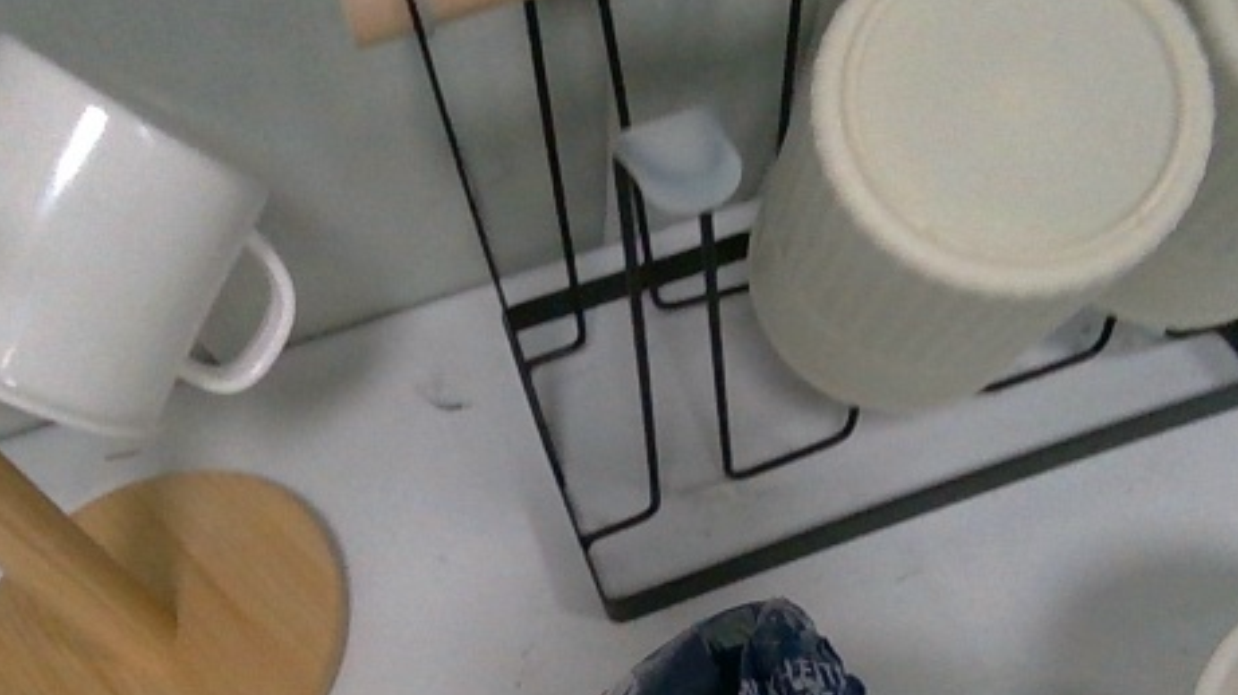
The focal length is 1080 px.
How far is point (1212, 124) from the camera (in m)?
0.197
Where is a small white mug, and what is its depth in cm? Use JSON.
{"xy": [63, 237], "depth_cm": 22.2}
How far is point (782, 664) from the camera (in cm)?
7.9
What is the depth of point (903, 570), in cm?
32.3
